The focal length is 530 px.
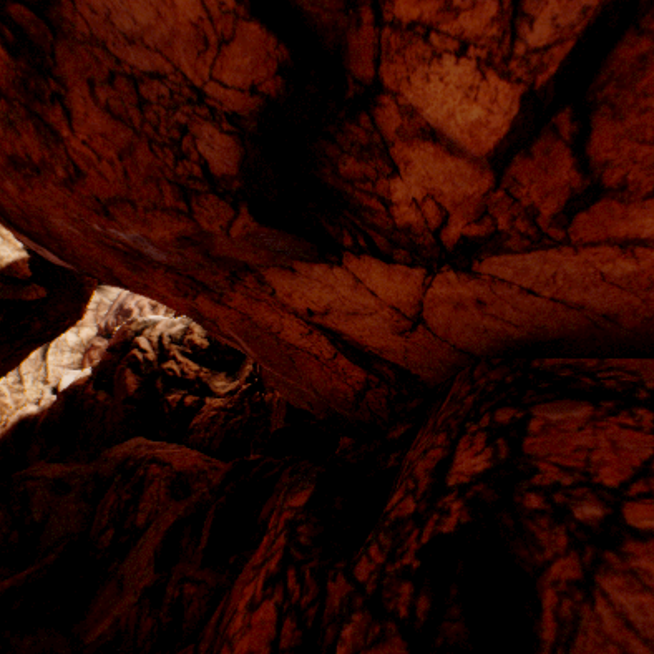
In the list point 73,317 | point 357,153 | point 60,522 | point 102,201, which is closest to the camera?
point 357,153

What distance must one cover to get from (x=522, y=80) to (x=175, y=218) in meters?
5.71

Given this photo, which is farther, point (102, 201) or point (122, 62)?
point (102, 201)

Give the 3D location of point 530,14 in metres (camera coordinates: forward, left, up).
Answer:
(4.57, -1.83, 2.79)

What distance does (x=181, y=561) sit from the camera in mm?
21589

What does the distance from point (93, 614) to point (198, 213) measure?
22.9m

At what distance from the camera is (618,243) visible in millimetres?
5731

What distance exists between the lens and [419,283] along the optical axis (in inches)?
307

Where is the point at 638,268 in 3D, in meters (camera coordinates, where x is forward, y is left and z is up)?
(5.76, -3.64, 0.69)

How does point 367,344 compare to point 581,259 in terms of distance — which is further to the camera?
point 367,344

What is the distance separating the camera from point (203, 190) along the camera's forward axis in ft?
26.2

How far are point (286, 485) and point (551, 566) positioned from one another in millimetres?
4801

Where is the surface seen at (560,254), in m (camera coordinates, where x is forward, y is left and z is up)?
(6.27, -2.91, 0.90)

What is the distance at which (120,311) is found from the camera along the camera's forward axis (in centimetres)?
5055

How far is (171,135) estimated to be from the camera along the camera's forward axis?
744 centimetres

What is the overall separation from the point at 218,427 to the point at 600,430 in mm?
32238

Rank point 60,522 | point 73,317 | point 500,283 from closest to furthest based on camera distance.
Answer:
point 500,283 → point 73,317 → point 60,522

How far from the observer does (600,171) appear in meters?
5.37

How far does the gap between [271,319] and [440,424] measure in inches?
219

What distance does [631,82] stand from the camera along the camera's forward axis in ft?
15.4

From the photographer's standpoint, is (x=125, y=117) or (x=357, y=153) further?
(x=125, y=117)

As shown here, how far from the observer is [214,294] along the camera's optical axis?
11177 mm

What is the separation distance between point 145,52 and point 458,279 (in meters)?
4.79
